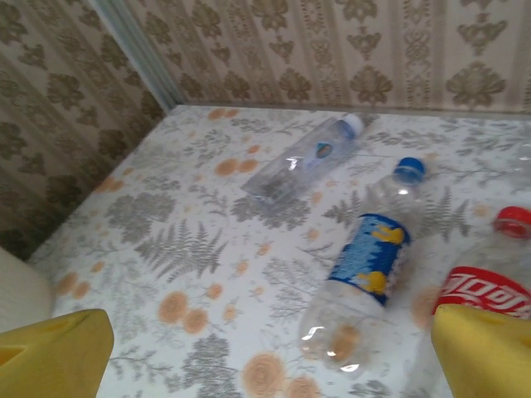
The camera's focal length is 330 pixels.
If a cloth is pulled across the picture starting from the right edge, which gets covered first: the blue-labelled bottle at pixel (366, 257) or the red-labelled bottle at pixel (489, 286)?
the red-labelled bottle
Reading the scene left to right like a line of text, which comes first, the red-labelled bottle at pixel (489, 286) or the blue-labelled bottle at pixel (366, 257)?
the blue-labelled bottle
